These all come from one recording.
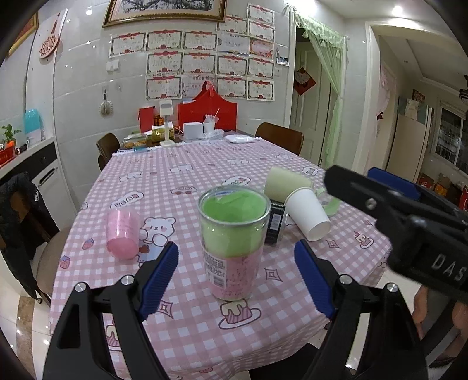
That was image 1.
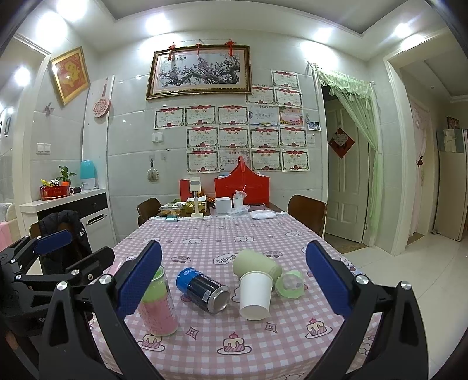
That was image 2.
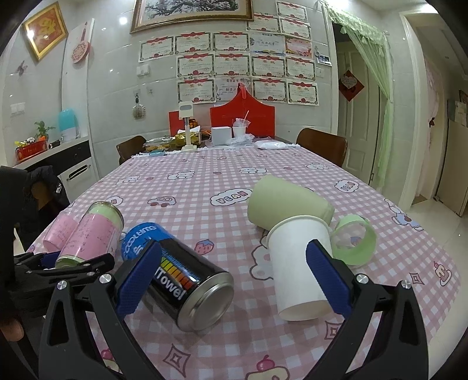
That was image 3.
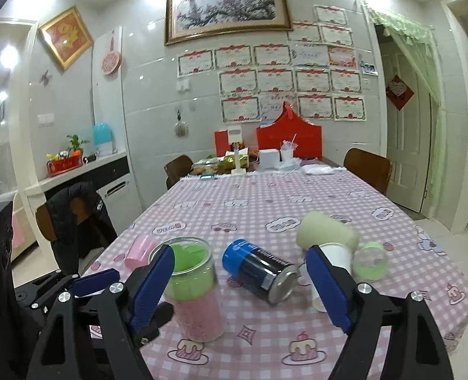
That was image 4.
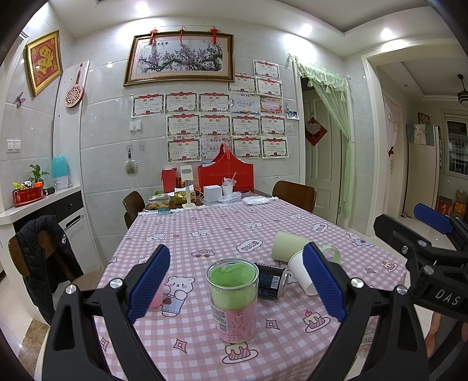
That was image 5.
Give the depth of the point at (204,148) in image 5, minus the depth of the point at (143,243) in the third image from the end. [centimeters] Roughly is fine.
130 cm.

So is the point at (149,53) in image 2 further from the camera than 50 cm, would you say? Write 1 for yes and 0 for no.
1

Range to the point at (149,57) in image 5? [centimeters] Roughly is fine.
110 cm.

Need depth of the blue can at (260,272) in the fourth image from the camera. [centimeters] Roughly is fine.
26 cm.

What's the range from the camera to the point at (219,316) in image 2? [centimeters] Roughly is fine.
30 cm.

